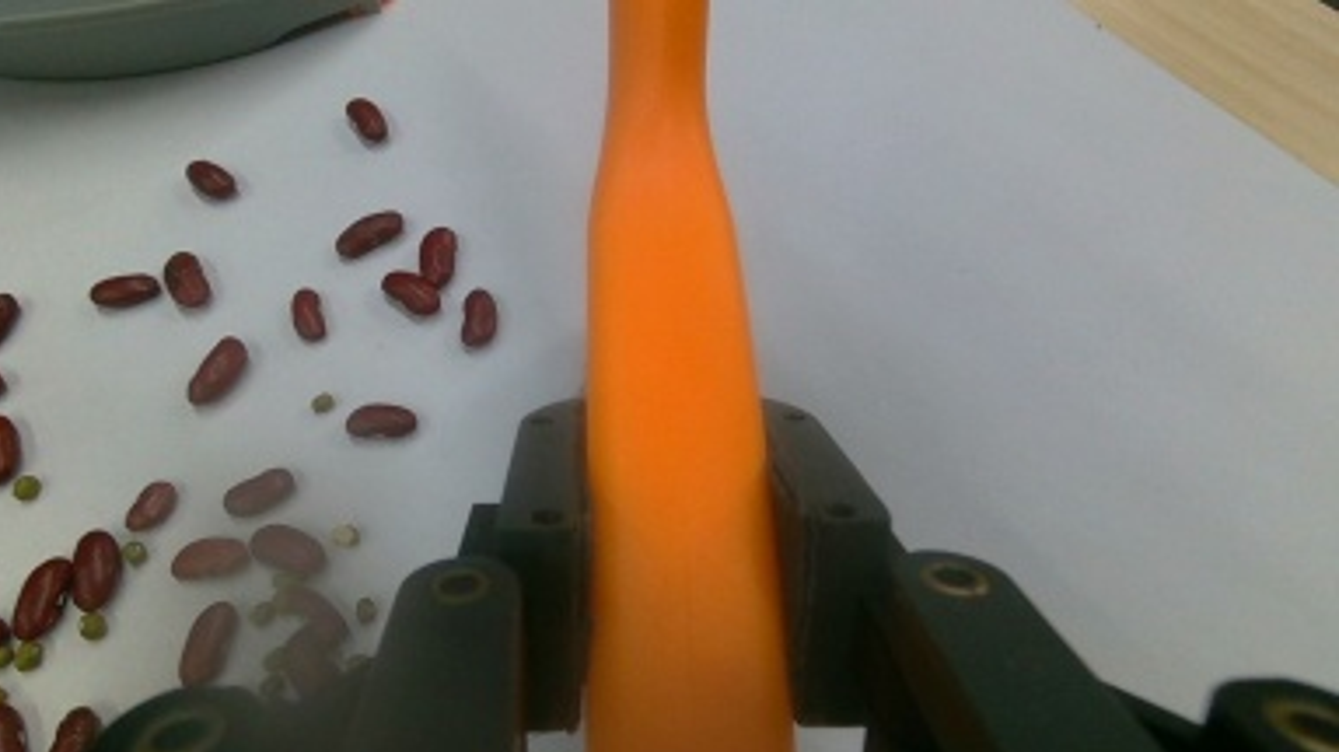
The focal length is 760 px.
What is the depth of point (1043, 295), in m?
0.18
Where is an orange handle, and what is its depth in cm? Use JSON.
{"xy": [686, 676], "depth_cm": 7.7}
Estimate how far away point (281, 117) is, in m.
0.21
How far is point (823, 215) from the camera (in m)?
0.19
